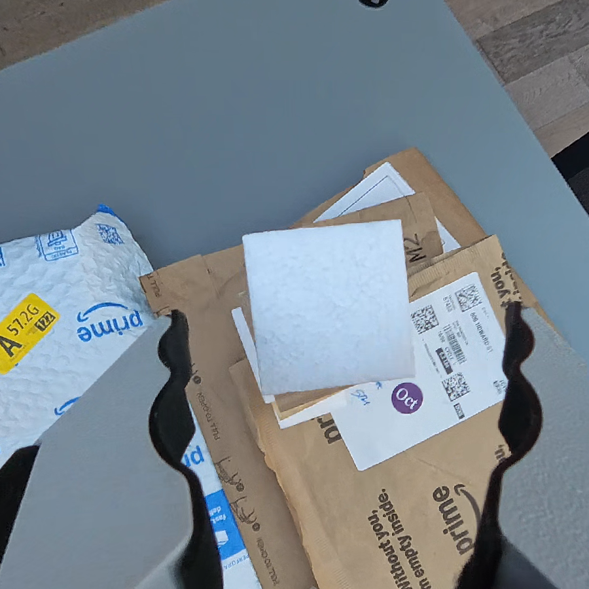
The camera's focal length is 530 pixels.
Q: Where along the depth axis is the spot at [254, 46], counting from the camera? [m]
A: Around 0.544 m.
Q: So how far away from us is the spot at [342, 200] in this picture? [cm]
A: 45.2 cm or so.
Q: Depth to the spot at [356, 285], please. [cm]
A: 16.1 cm from the camera.
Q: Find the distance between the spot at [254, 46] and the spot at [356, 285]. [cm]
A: The distance is about 45.1 cm.
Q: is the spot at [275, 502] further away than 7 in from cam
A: yes
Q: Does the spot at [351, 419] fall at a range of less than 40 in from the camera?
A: yes
